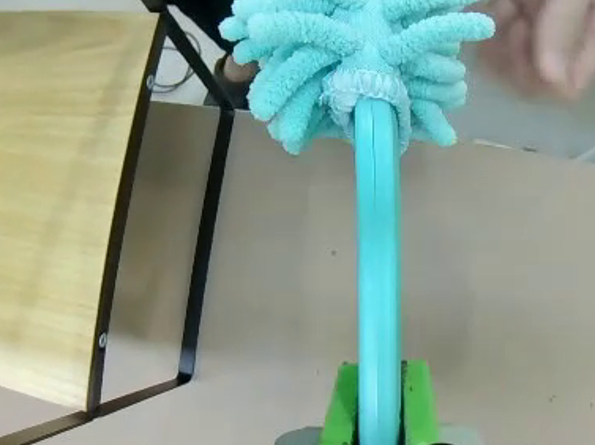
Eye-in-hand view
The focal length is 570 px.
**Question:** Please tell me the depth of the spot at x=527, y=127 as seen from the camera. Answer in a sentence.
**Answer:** Along the camera's viewing axis, the spot at x=527, y=127 is 50.9 inches out.

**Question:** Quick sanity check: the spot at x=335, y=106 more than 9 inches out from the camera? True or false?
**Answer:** false

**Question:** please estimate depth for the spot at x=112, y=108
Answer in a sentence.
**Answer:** Looking through the camera, the spot at x=112, y=108 is about 10.6 inches away.

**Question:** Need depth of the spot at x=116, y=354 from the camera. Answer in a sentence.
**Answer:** Relative to the camera, the spot at x=116, y=354 sits at a depth of 16.5 inches.

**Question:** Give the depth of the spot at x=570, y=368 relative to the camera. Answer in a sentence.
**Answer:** In this image, the depth of the spot at x=570, y=368 is roughly 15.0 inches.

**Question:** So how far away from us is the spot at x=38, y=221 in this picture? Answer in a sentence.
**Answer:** The range from the camera to the spot at x=38, y=221 is 10.5 inches.

